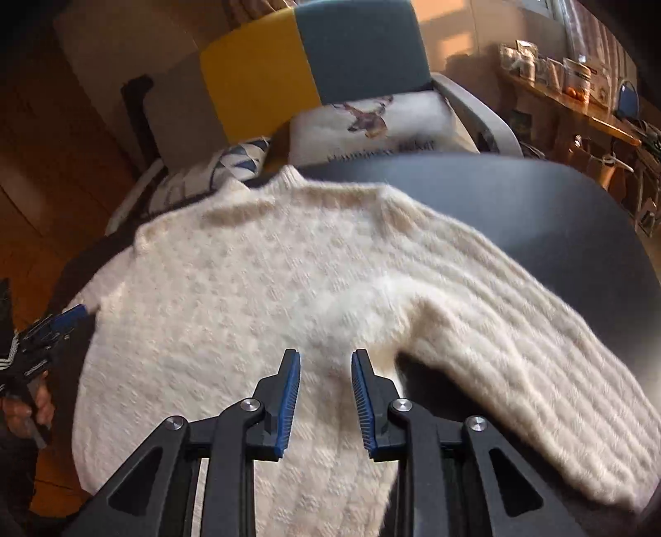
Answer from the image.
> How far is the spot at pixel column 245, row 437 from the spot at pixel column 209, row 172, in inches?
roughly 31.1in
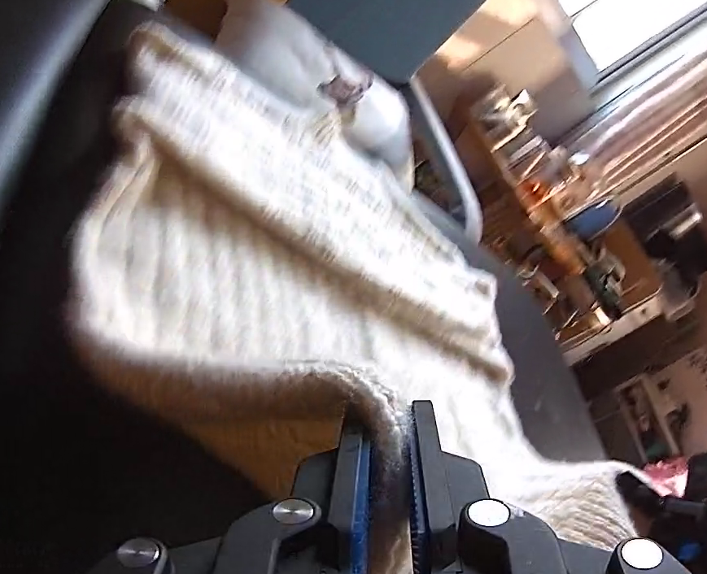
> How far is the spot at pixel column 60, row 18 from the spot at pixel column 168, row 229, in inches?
roughly 8.8in
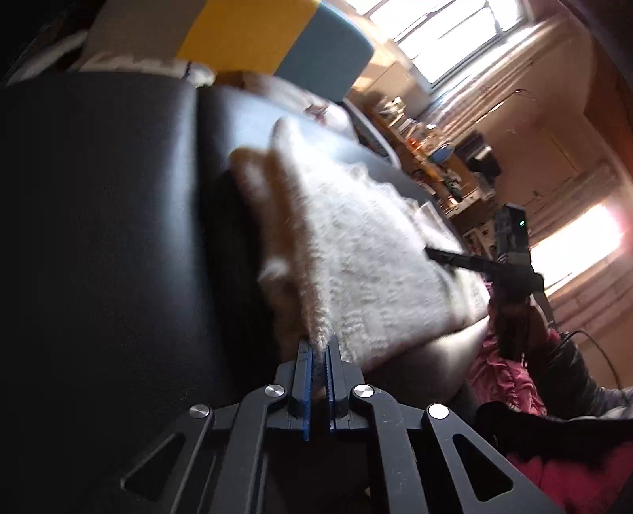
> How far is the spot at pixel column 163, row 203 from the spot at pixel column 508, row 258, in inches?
roughly 13.3in
